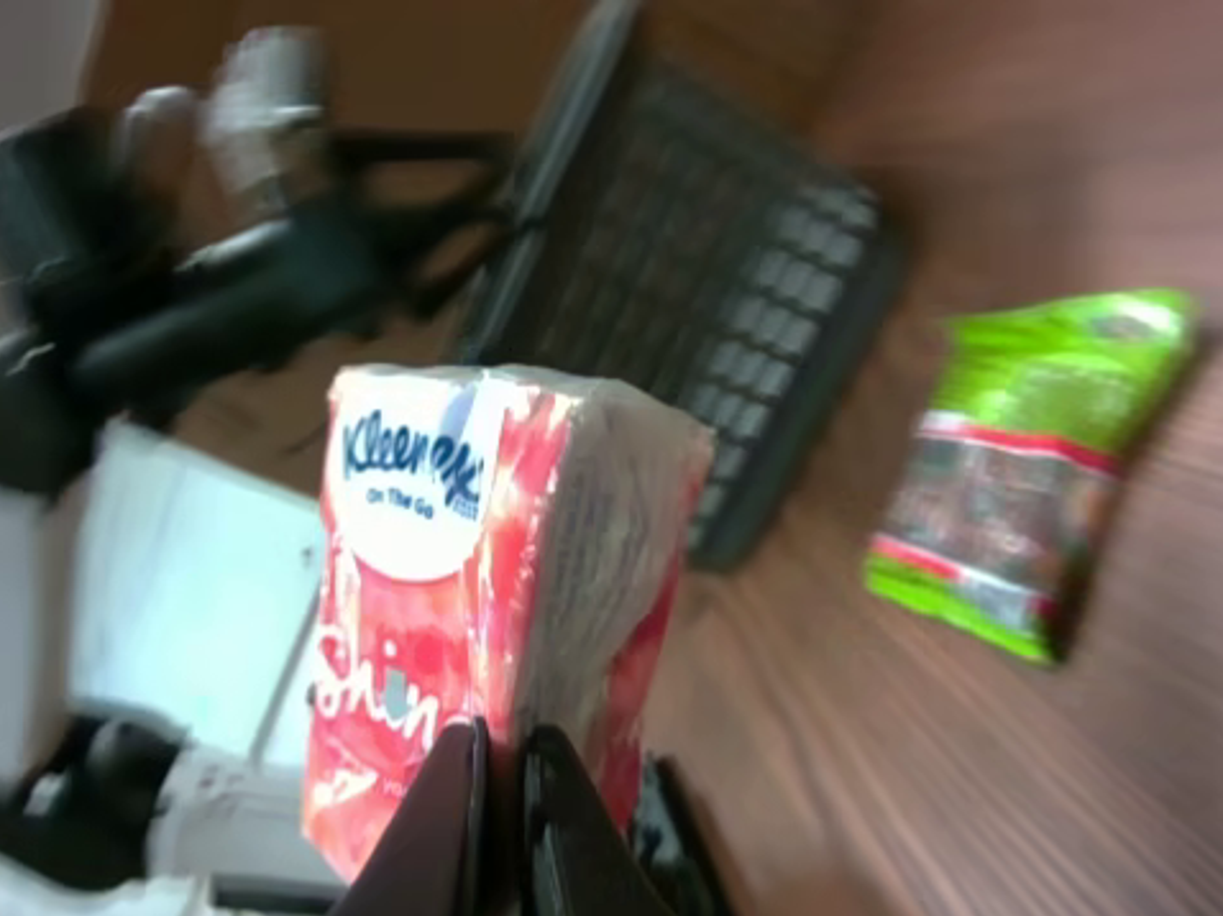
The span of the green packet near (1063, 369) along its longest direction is 7.0 inches.
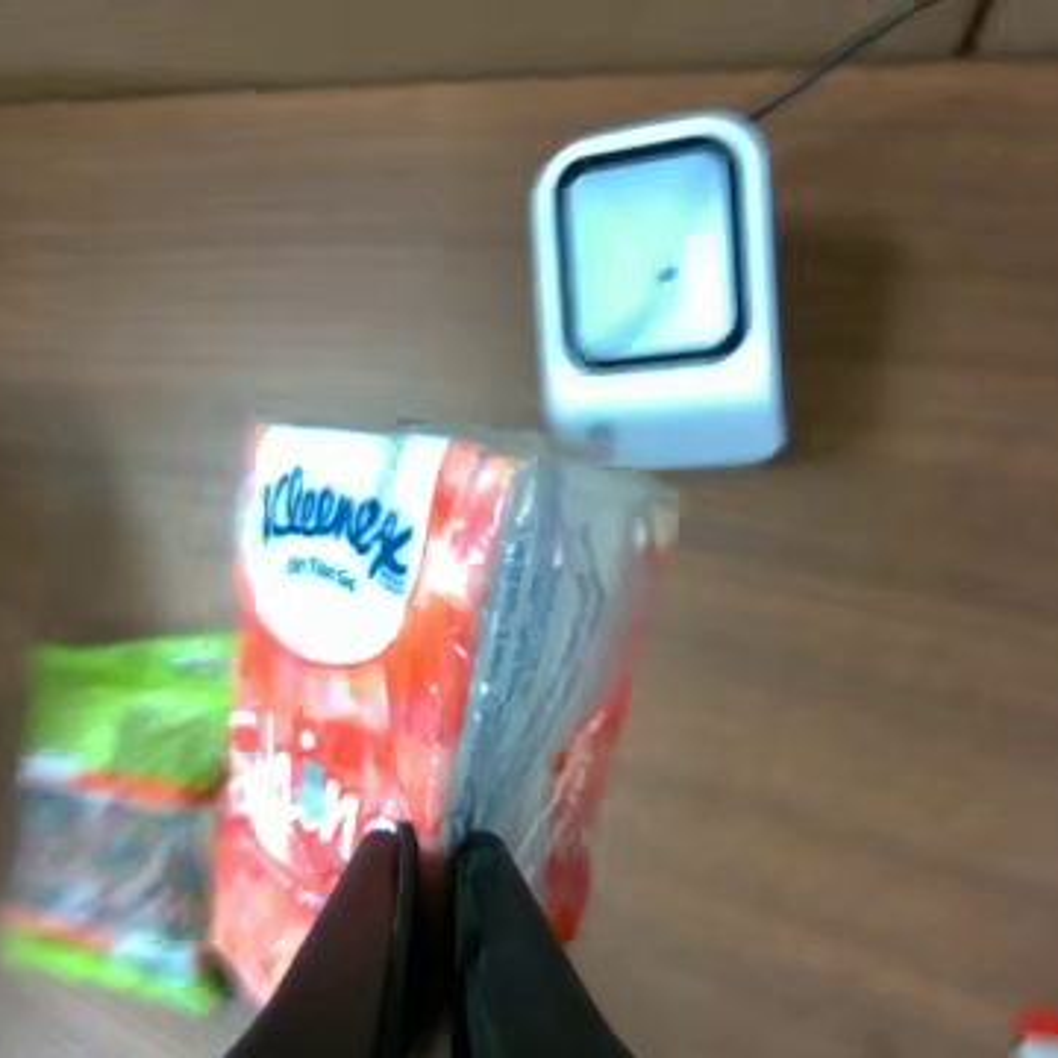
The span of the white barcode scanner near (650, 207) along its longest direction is 5.4 inches.
